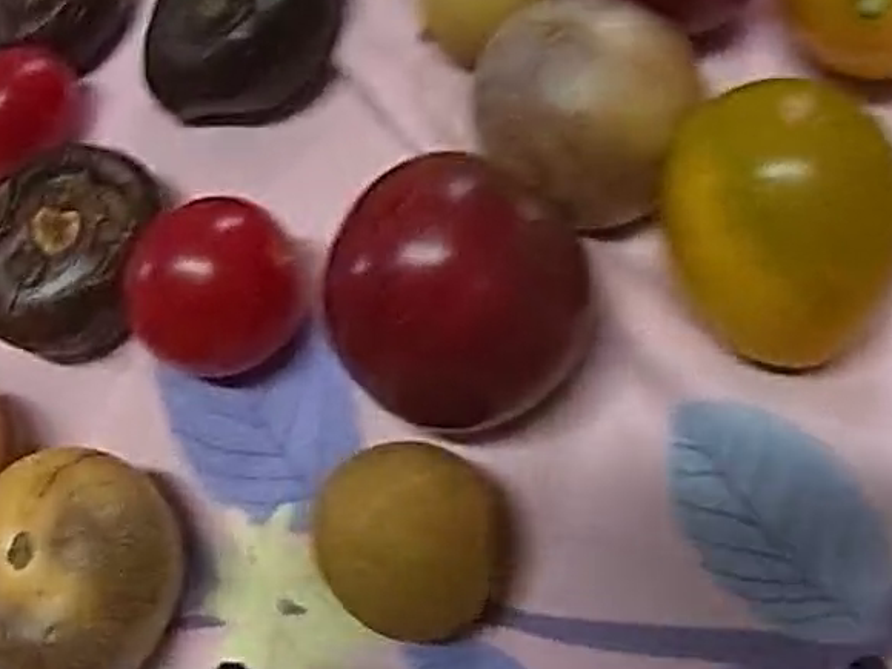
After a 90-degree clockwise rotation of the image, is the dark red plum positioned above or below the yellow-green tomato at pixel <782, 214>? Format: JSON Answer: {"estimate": "above"}
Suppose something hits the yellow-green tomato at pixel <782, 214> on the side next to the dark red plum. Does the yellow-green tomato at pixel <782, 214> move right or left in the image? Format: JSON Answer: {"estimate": "right"}
